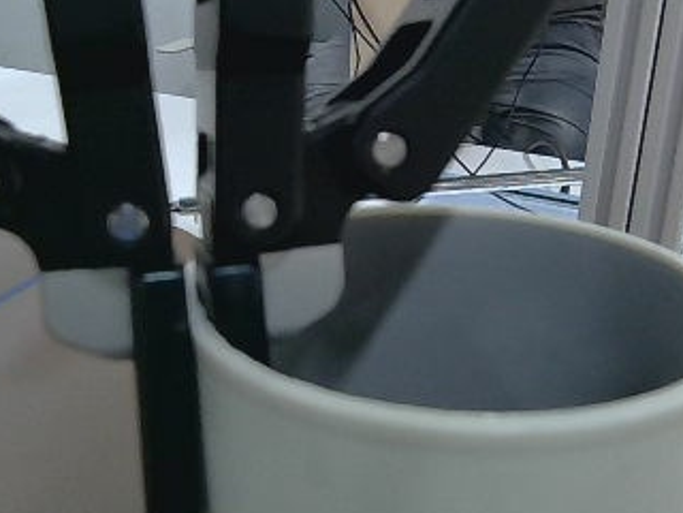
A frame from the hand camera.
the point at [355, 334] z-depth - 19.8cm
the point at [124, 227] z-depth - 13.4cm
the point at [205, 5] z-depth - 13.4cm
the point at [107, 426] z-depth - 55.6cm
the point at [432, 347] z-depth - 20.0cm
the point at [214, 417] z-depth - 13.7cm
